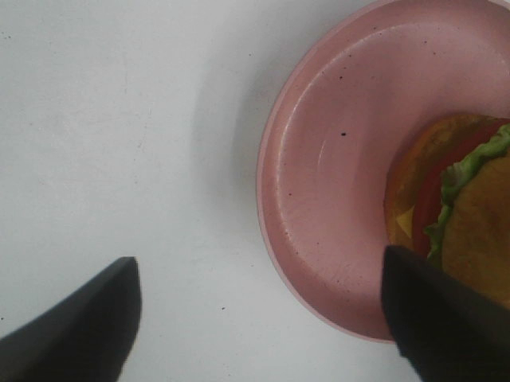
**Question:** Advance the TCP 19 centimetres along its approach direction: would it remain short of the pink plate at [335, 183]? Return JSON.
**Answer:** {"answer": false}

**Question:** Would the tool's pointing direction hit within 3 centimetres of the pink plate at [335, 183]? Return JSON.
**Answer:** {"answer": false}

